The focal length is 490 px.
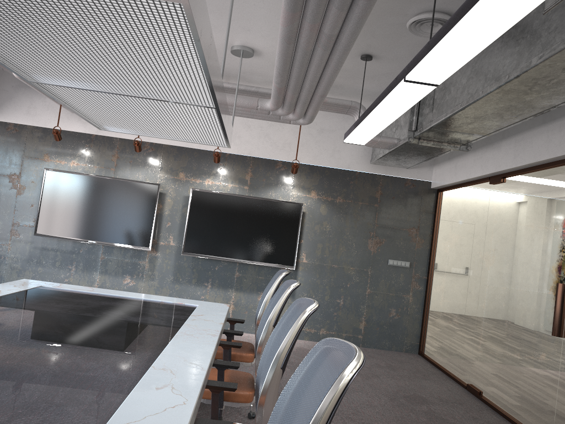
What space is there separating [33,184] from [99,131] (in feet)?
3.85

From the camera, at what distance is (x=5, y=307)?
3227mm

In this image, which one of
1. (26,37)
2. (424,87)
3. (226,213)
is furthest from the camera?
(226,213)

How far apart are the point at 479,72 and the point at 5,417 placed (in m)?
3.71

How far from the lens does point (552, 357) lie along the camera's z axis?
413cm

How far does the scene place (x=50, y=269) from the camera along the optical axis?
6.90 metres

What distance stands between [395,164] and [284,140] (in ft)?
5.39

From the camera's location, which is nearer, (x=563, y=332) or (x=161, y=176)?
(x=563, y=332)

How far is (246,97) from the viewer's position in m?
5.37

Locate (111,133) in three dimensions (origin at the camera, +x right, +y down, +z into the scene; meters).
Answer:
(-2.45, -1.12, 7.03)

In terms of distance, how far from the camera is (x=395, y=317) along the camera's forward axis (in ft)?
23.5

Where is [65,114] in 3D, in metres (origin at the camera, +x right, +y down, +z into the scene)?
(-3.10, -1.40, 7.01)

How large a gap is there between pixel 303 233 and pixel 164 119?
11.1ft

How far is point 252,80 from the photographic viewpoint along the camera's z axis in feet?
20.4

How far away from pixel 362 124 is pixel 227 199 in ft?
10.8

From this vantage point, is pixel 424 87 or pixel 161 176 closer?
pixel 424 87

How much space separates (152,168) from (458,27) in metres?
5.57

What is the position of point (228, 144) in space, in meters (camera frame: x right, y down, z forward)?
(-0.55, -0.68, 4.97)

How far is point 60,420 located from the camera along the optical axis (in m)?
1.62

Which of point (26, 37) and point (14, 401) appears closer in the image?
point (14, 401)

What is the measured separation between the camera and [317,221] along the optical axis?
714cm

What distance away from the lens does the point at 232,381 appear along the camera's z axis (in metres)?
3.24

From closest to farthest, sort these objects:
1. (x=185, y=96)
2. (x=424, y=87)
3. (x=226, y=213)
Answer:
(x=424, y=87) → (x=185, y=96) → (x=226, y=213)
